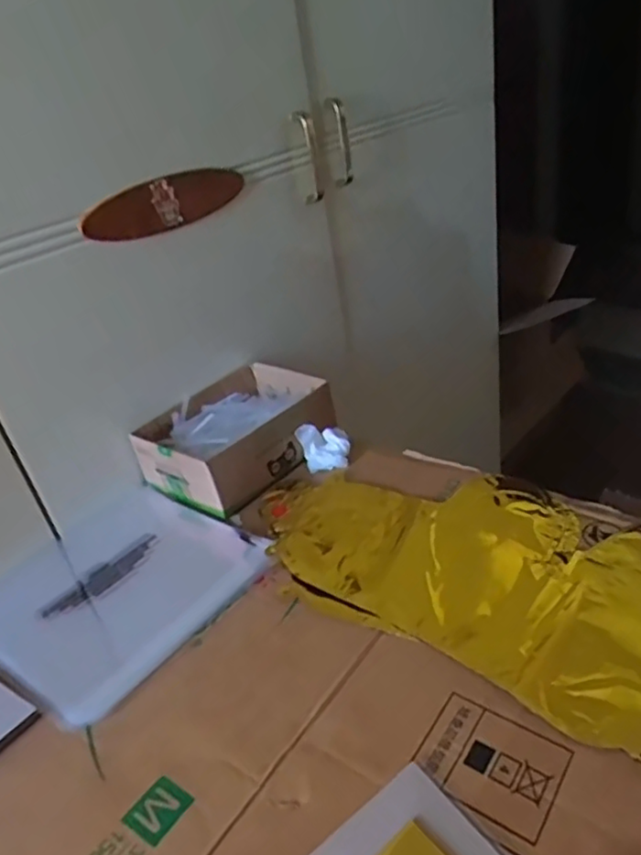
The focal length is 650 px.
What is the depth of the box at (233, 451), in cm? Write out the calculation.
Endpoints: (153, 487), (327, 382)
Physical size ~ 22.8 cm
Size in the image = sqrt((327 - 153)**2 + (487 - 382)**2) = 203 px
Distance = focal length * physical size / size in the image = 650 * 22.8 / 203 = 73.0 cm
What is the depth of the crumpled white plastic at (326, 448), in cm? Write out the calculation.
Endpoints: (298, 443), (350, 443)
Physical size ~ 5.6 cm
Size in the image = 350 - 298 = 52 px
Distance = focal length * physical size / size in the image = 650 * 5.6 / 52 = 70.0 cm
